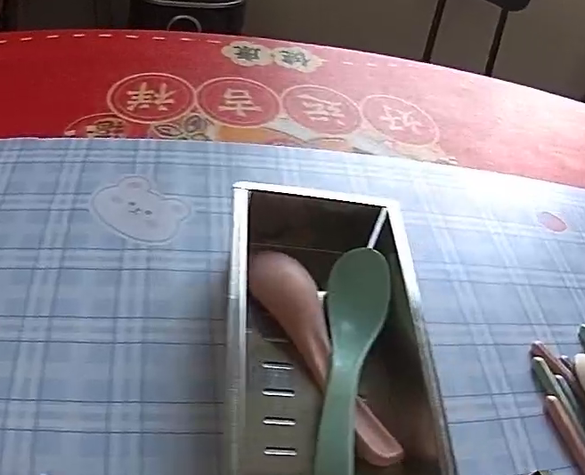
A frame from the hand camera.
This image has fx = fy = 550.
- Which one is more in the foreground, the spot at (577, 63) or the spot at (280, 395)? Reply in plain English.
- The spot at (280, 395) is the nearer one.
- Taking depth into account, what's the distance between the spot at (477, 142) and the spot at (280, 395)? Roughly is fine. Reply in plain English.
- Roughly 13 in.
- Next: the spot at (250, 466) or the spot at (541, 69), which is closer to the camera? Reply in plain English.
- The closer one is the spot at (250, 466).
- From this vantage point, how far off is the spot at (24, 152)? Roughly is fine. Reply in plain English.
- It's 14 in away.
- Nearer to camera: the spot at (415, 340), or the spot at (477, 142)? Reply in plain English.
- The spot at (415, 340).
